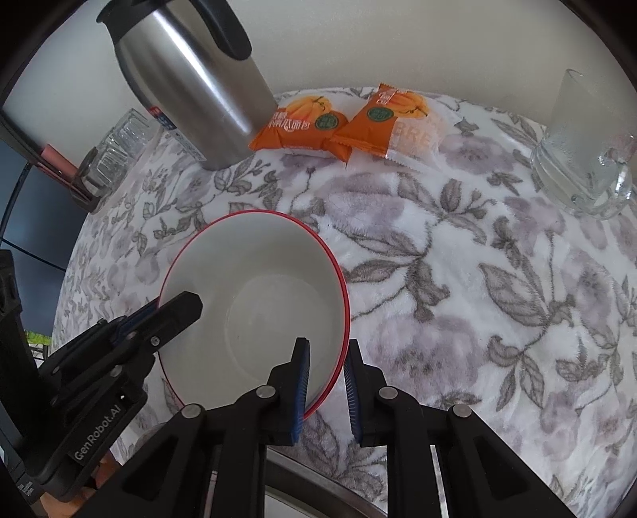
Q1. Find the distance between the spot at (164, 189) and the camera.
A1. ~0.285m

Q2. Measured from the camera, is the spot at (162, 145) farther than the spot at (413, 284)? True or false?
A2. true

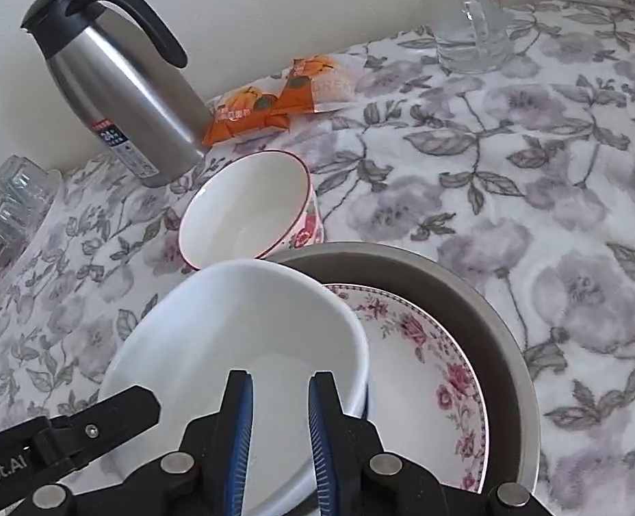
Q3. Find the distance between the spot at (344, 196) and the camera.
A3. ~0.355m

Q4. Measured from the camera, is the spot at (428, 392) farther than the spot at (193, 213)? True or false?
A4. false

